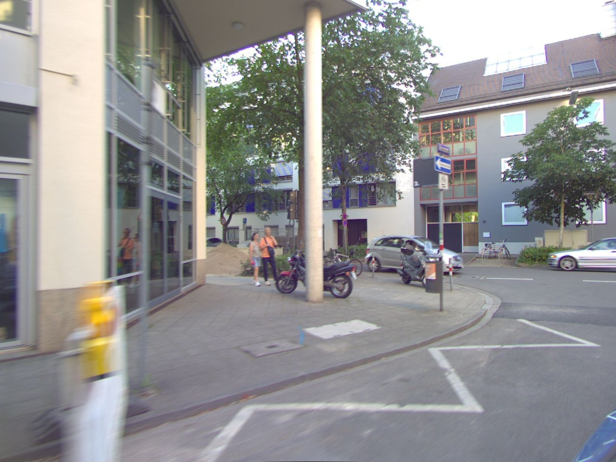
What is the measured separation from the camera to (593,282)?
11.6m

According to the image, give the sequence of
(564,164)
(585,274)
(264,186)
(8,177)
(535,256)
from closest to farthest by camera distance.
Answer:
(8,177)
(585,274)
(564,164)
(535,256)
(264,186)

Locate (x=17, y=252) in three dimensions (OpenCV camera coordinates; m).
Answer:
(-3.84, 0.27, 5.11)

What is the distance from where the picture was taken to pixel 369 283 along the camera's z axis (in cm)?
1229

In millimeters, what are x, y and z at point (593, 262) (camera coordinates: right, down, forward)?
(11599, 1242, 15419)

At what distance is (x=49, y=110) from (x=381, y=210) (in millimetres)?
26597

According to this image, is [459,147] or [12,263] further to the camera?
[459,147]

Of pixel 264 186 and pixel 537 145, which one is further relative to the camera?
pixel 264 186

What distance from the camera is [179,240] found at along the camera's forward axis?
31.9ft

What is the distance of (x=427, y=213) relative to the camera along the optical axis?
30.0 meters

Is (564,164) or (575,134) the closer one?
(564,164)

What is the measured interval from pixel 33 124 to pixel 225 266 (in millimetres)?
11244

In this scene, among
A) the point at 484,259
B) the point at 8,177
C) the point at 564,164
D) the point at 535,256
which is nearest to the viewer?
the point at 8,177

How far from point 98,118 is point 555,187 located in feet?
73.4

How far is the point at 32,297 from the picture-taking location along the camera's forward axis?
506 cm

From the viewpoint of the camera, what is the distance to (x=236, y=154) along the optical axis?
2561cm

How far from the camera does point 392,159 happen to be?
26.9 metres

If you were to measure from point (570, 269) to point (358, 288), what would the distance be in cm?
1040

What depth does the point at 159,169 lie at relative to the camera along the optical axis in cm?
853

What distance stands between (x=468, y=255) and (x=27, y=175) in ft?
81.5

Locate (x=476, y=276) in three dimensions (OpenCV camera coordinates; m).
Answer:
(6.24, 1.62, 14.08)

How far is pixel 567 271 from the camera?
578 inches

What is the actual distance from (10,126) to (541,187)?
70.1ft
